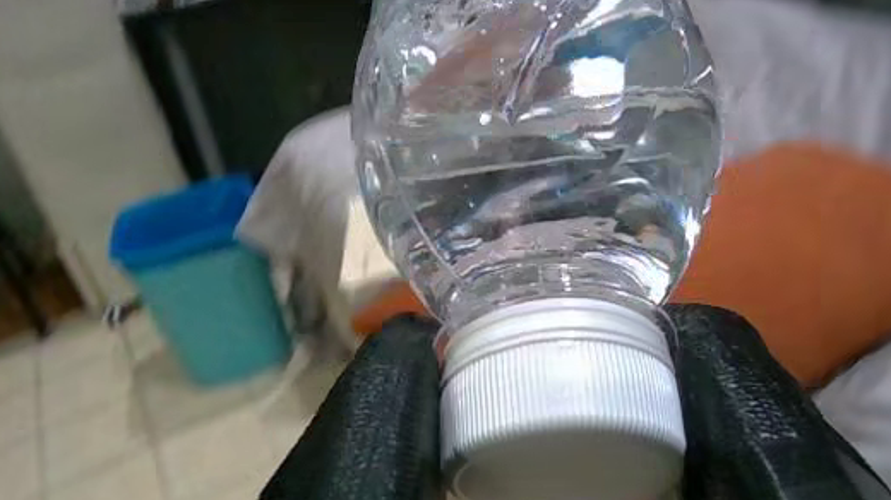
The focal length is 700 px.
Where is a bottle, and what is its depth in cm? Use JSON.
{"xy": [535, 127], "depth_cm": 9.7}
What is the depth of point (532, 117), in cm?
9.7
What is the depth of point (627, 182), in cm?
9.7
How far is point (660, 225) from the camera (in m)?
0.099
